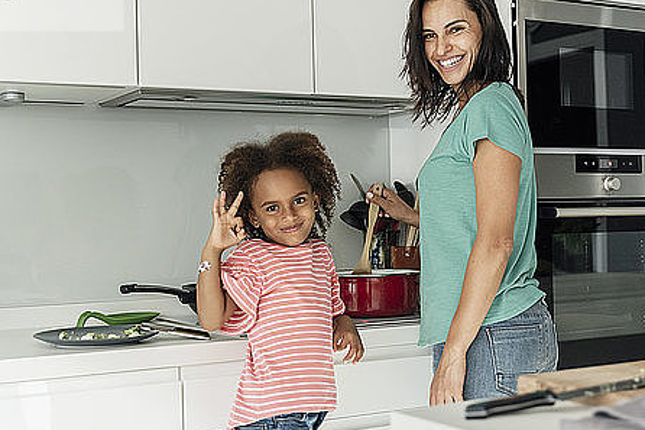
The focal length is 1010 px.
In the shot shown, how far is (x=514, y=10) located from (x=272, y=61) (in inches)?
23.2

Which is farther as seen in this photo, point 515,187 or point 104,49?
point 104,49

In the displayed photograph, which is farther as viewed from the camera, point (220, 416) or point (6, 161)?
point (6, 161)

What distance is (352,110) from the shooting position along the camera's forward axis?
2.72 metres

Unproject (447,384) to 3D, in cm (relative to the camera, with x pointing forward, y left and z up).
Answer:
(184, -23, -31)

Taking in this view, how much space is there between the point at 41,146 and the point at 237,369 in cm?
80

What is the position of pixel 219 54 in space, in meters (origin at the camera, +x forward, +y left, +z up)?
(2.31, 0.24, 0.37)

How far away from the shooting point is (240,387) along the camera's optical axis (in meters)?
1.98

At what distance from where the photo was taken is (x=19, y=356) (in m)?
1.93

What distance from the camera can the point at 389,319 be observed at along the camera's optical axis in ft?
7.71

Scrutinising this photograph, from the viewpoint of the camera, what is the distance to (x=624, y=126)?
2.54 meters

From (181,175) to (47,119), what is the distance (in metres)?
0.36

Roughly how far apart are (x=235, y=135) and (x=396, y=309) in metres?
0.67

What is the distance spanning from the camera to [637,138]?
2561 mm

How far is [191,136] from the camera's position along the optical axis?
2.63 m

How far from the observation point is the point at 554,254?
2.40 metres

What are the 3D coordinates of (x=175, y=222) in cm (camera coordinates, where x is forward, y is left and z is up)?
(261, 38, -2)

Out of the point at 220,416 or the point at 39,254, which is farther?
the point at 39,254

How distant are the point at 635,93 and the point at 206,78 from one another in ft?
3.62

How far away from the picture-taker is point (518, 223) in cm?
191

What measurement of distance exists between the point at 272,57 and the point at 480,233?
31.8 inches
